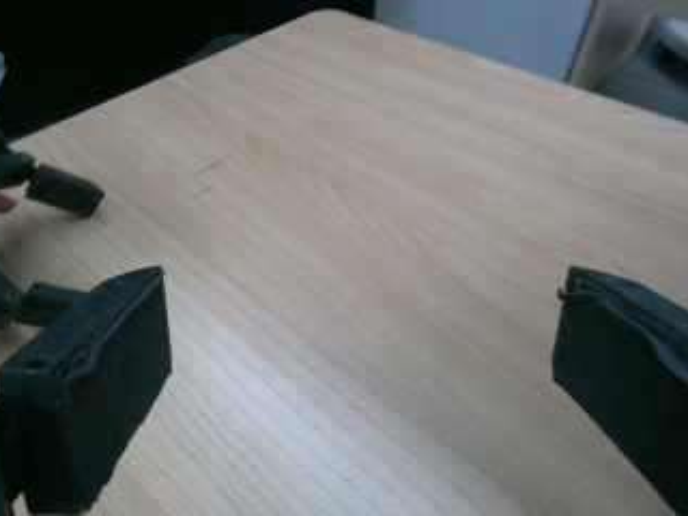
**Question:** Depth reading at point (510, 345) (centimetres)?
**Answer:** 23.9 centimetres

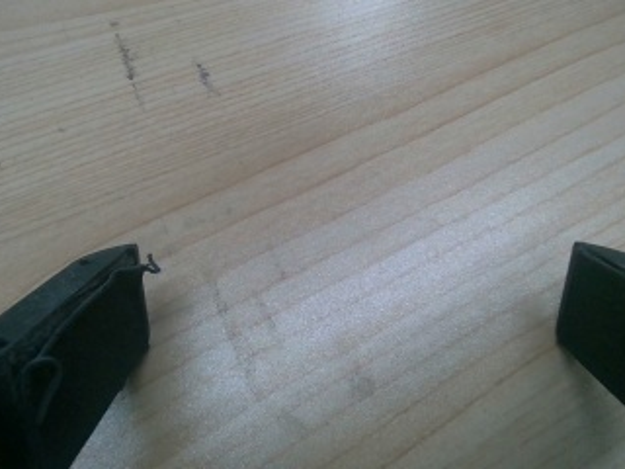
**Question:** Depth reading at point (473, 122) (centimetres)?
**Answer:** 12.7 centimetres

